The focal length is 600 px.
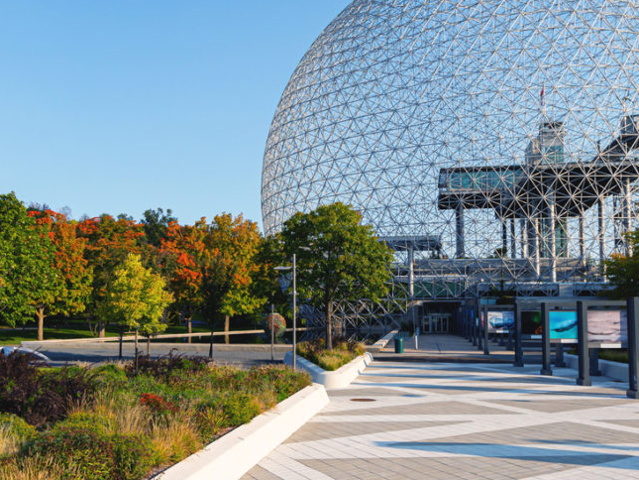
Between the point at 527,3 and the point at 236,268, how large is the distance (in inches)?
1405

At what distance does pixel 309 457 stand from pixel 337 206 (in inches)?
932

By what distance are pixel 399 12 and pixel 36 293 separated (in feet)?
145

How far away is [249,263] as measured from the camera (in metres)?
48.7

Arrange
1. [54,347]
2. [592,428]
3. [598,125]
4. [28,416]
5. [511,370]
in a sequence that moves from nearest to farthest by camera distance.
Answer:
[28,416], [592,428], [511,370], [54,347], [598,125]

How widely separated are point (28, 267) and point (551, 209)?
40.9m

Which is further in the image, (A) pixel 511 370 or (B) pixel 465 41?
(B) pixel 465 41

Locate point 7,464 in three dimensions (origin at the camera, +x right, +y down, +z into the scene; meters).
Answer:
(-3.69, 2.66, 6.74)

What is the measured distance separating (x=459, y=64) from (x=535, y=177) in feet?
39.1

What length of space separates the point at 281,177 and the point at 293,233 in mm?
32247

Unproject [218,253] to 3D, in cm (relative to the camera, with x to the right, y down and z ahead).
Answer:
(-802, 108, 4675)

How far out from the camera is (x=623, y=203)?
53.4 meters

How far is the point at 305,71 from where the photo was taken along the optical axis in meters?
68.0

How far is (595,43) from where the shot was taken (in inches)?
2070

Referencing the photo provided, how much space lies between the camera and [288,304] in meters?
43.2

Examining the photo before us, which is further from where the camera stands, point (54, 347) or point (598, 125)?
point (598, 125)

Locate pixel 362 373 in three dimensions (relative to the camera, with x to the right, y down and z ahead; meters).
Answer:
(1.73, 5.57, 25.04)

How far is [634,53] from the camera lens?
5293 centimetres

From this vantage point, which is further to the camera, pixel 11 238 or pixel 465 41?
pixel 465 41

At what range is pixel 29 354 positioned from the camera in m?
14.9

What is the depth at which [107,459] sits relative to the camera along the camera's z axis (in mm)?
7019

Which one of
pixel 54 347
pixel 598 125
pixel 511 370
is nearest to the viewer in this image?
pixel 511 370

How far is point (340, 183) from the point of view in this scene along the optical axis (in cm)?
5825
